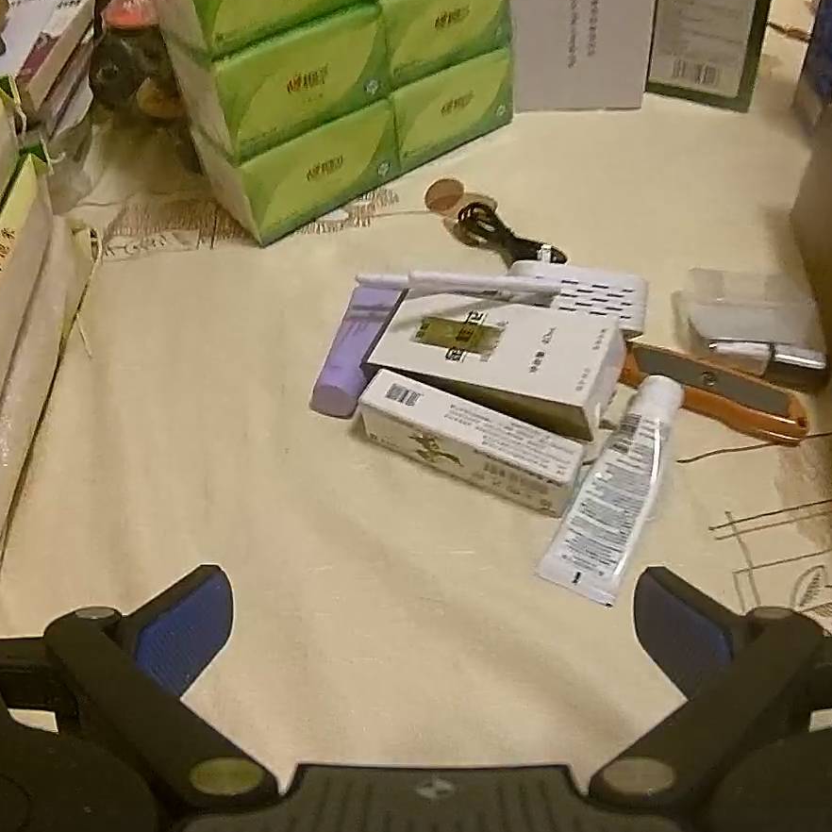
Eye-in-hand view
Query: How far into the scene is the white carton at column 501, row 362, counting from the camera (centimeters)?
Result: 38.1 cm
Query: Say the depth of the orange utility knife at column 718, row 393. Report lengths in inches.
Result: 16.2 in
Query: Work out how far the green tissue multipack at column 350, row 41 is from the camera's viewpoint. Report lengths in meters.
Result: 0.449 m
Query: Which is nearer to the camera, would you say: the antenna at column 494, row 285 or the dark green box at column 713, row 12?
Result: the antenna
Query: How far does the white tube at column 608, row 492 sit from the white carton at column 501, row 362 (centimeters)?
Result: 9.5 cm
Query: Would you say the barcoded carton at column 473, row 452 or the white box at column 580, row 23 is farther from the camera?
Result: the white box
